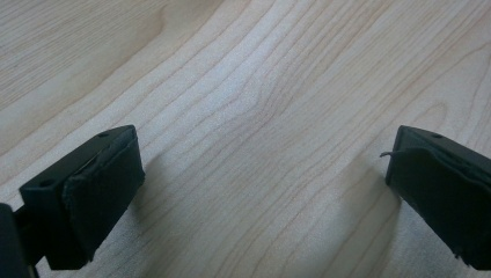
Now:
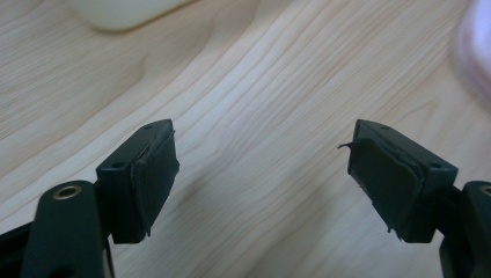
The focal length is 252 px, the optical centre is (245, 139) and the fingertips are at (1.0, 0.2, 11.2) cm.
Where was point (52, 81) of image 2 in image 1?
[62, 38]
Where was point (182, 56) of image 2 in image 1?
[204, 4]
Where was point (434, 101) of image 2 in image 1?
out of view
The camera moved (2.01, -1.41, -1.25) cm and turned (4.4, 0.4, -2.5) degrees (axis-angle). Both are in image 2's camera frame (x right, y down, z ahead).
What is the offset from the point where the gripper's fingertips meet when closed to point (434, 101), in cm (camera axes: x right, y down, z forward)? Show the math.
Match in image 1: out of view, so can't triangulate
Depth by eye: about 13.9 cm
Right of the camera = (x - centre x) * depth / focal length = (434 - 245) * 13.9 / 252 = 10.4 cm
Down from the camera = (y - centre y) * depth / focal length = (101 - 139) * 13.9 / 252 = -2.1 cm
From the fingertips = (right, down, depth) - fingertips = (10.4, -2.1, 13.9) - (1.0, 0.2, 11.2) = (9.4, -2.3, 2.7) cm
Is that point where the fingertips would close? no
